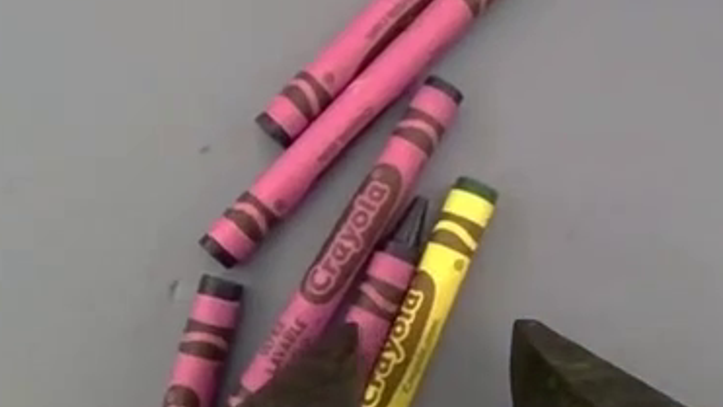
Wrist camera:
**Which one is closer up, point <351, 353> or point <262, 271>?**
Point <351, 353>, I think.

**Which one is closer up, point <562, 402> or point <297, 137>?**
Point <562, 402>, I think.

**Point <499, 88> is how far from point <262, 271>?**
Looks like 2.4 inches.

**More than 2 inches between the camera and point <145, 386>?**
yes

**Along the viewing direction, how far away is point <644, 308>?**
Maybe 4.8 inches.

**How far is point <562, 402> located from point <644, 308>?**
Roughly 1.9 inches in a straight line.

